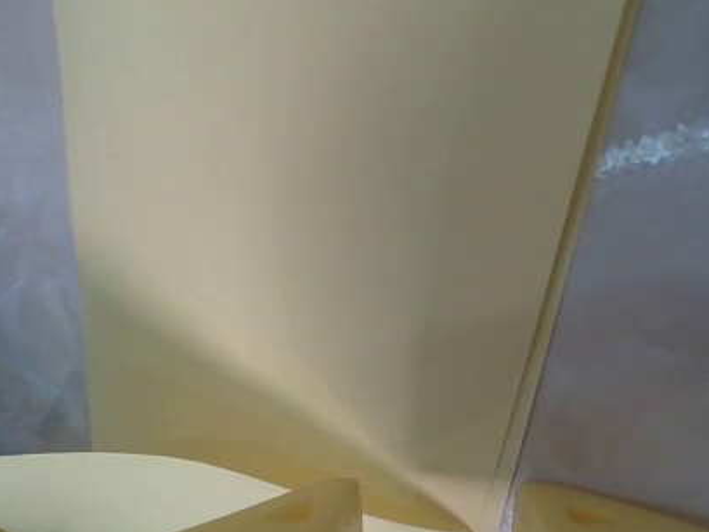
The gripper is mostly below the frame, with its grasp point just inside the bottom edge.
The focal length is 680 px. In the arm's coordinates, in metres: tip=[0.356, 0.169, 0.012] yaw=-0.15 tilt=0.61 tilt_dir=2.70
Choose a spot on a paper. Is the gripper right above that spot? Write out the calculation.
Paper: pixel (337, 42)
Going straight down, the gripper lands at: (462, 492)
Error right in the picture: about -0.017 m
Error up in the picture: about 0.061 m
Picture right, in the arm's axes = (cos(yaw), sin(yaw)) = (cos(-0.15), sin(-0.15)) = (0.989, -0.149)
Picture up, in the arm's axes = (-sin(yaw), cos(yaw)) = (0.149, 0.989)
Move = error right * picture right + error up * picture up = -0.017 * (0.989, -0.149) + 0.061 * (0.149, 0.989) = (-0.008, 0.063) m
New position = tip + move = (0.356, 0.169) + (-0.008, 0.063) = (0.348, 0.232) m
Length of the move = sqrt((-0.008)^2 + 0.063^2) = 0.064 m
Lined up (within 0.02 m)? 0.064 >= 0.02, so no
